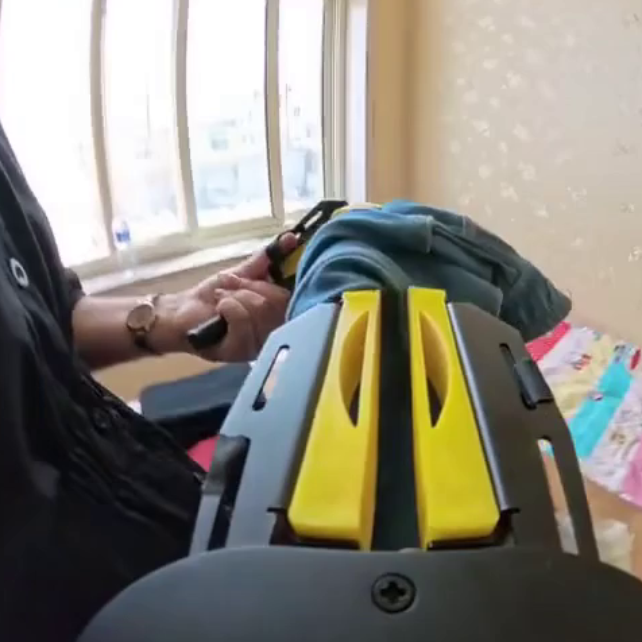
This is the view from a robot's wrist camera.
[request] Which is nearer to the camera, would you say: the surface at x=308, y=26 or the surface at x=464, y=16? Reply in plain English.
[reply] Of the surface at x=308, y=26 and the surface at x=464, y=16, the shallower in depth is the surface at x=464, y=16.
[request] Which is nearer to the camera, would you say: the surface at x=340, y=38 or the surface at x=173, y=45? Reply in plain English.
[reply] Of the surface at x=340, y=38 and the surface at x=173, y=45, the shallower in depth is the surface at x=173, y=45.
[request] Which is nearer to the camera, would you say: the surface at x=610, y=332 or the surface at x=201, y=112? Reply in plain English.
[reply] Of the surface at x=610, y=332 and the surface at x=201, y=112, the shallower in depth is the surface at x=610, y=332.
[request] In this picture, how far from the camera is the surface at x=603, y=180? Reply in plain English.
[reply] From the viewpoint of this photo, the surface at x=603, y=180 is 1.37 m away.
[request] If you stretched a string from the surface at x=603, y=180 straight to the surface at x=173, y=45, how long would it be? Reply in plain English.
[reply] Going straight from the surface at x=603, y=180 to the surface at x=173, y=45 covers 2.31 m.
[request] Distance from the surface at x=340, y=38 to the surface at x=610, y=332? Reply in plain English.
[reply] Going straight from the surface at x=610, y=332 to the surface at x=340, y=38 covers 2.40 m.
